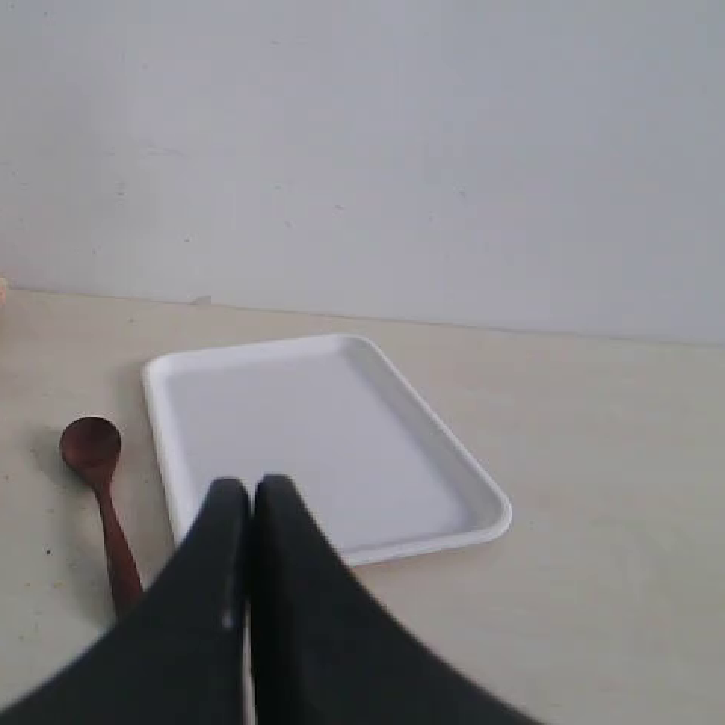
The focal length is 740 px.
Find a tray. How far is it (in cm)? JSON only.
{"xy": [304, 440], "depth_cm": 52.6}
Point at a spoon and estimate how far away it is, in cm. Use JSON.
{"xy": [101, 497], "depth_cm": 46.0}
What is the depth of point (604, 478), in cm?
48.7
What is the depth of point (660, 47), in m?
0.552
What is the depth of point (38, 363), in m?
0.633
